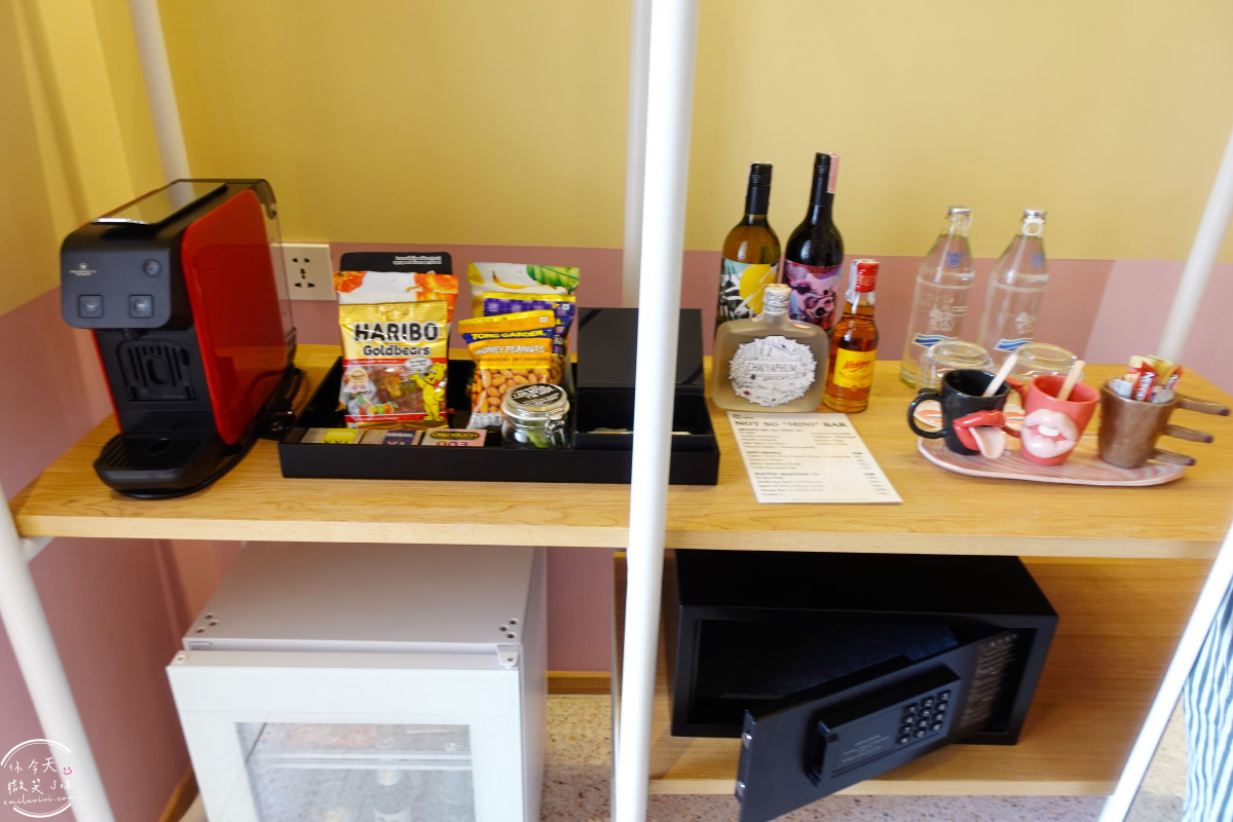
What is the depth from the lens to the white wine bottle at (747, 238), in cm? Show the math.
Edge pixels: (760, 162), (744, 318)
True size parallel to the image plane ≈ 20.4 cm
Apparent size = √((760 - 744)² + (318 - 162)²) = 157 px
Focal length ≈ 820 px
Distance from the camera = focal length × true size / apparent size = 820 × 20.4 / 157 = 106.5 cm
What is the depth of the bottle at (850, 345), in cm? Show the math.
Edge pixels: (865, 259), (845, 413)
True size parallel to the image plane ≈ 19.4 cm
Apparent size = √((865 - 845)² + (413 - 259)²) = 155 px
Distance from the camera = focal length × true size / apparent size = 820 × 19.4 / 155 = 102.6 cm
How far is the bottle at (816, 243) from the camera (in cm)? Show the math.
Edge pixels: (825, 152), (806, 321)
True size parallel to the image plane ≈ 22.0 cm
Apparent size = √((825 - 806)² + (321 - 152)²) = 170 px
Distance from the camera = focal length × true size / apparent size = 820 × 22.0 / 170 = 106.1 cm
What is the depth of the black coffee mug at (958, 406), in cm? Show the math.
Edge pixels: (913, 431), (1018, 431)
True size parallel to the image plane ≈ 11.9 cm
Apparent size = 1018 - 913 = 105 px
Distance from the camera = focal length × true size / apparent size = 820 × 11.9 / 105 = 92.9 cm
